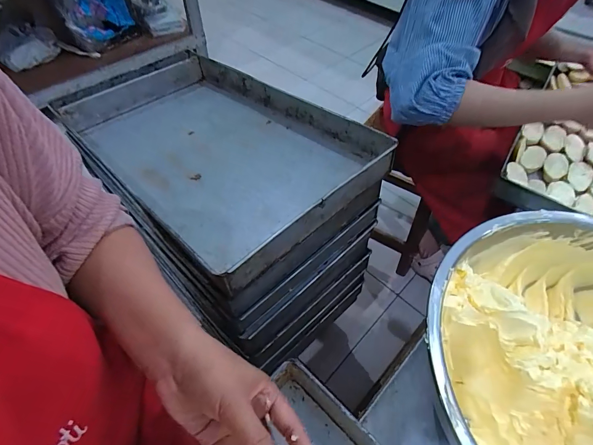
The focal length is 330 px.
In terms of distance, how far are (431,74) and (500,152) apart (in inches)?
12.54

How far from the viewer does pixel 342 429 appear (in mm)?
394

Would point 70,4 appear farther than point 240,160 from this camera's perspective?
Yes

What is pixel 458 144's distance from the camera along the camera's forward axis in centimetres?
77.2

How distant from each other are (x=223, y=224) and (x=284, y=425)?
0.319 m

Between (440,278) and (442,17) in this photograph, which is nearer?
(440,278)

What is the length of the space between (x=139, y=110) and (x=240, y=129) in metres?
0.286

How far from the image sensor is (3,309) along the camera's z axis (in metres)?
0.199

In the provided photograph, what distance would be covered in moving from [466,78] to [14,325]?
632 mm

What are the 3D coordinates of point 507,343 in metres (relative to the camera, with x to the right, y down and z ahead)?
(0.237, 0.135, 0.371)

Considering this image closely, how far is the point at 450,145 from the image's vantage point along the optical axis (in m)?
0.784

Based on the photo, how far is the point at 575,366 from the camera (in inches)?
14.31

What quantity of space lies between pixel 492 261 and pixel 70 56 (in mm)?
2581

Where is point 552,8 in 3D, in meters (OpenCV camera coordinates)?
(0.459, -0.383, 0.593)

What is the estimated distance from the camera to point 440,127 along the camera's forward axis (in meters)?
0.776

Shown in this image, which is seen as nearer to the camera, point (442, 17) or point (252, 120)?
point (442, 17)

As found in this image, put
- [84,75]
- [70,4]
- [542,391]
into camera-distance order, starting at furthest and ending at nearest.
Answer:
[84,75]
[70,4]
[542,391]

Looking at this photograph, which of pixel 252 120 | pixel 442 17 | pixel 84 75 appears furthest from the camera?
pixel 84 75

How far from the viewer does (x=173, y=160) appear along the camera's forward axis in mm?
670

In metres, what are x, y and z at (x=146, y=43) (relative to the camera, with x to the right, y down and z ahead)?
(-0.976, -1.159, 2.147)

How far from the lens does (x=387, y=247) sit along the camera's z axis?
3.870ft

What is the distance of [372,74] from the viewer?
1787 mm

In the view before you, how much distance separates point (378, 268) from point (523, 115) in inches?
30.67
